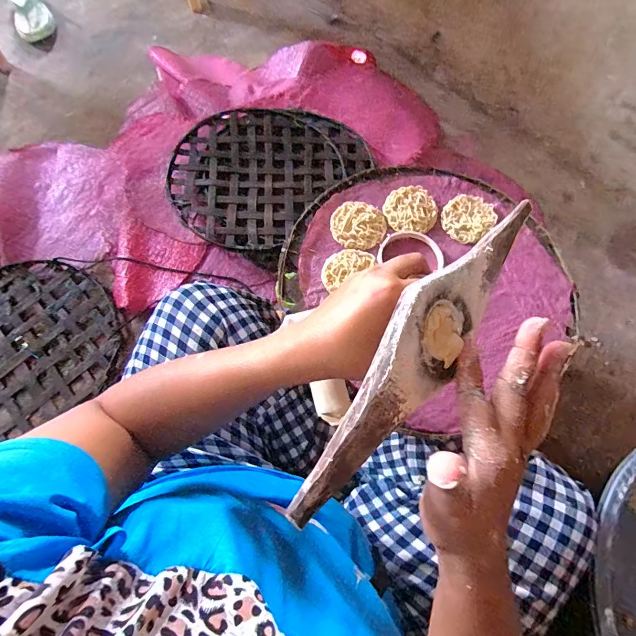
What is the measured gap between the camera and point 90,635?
0.17 metres

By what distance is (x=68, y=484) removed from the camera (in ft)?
0.73

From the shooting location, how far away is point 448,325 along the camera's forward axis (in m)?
0.25

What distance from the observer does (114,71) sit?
1.03 metres

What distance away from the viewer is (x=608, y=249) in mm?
792

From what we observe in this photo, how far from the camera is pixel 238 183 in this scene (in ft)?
2.56

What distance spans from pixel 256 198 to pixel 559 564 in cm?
72.8

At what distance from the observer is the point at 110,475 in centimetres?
26.3

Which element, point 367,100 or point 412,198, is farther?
point 367,100

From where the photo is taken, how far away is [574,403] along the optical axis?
0.69m

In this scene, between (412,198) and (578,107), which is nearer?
(412,198)

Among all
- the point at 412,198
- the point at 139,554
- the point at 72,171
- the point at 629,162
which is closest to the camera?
the point at 139,554

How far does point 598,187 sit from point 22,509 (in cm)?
107.8

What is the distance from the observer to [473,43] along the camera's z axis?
2.860ft

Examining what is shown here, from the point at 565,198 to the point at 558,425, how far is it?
49.7 cm

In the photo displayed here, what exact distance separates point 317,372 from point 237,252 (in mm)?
531

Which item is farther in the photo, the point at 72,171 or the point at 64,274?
the point at 72,171

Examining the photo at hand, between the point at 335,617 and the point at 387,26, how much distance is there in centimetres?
124.1

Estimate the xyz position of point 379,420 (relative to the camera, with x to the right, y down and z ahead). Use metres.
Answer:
(0.035, 0.058, 0.210)

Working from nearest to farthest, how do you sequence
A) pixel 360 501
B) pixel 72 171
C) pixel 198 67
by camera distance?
1. pixel 360 501
2. pixel 72 171
3. pixel 198 67

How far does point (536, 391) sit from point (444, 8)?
1022 millimetres

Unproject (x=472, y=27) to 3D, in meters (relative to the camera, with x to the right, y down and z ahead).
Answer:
(0.357, -0.670, 0.858)

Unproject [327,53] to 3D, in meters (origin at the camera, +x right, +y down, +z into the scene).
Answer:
(0.025, -0.662, 0.931)
